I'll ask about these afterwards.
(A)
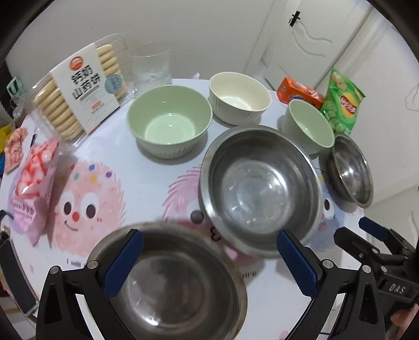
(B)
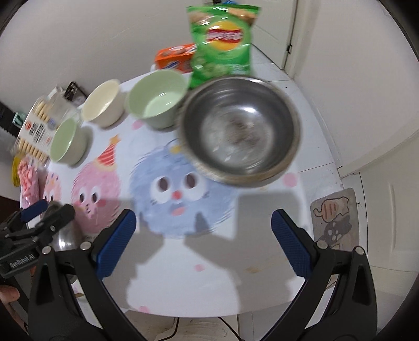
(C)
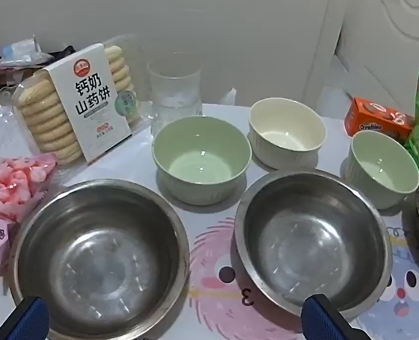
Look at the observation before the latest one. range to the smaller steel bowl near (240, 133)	27 cm.
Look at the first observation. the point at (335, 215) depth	26 cm.
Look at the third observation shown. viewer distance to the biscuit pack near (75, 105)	37 cm.
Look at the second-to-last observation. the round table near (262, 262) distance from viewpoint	20 cm.
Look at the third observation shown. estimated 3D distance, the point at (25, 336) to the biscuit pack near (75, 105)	34 cm.
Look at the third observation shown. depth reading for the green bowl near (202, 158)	43 cm.
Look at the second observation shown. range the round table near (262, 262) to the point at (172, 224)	15 cm.
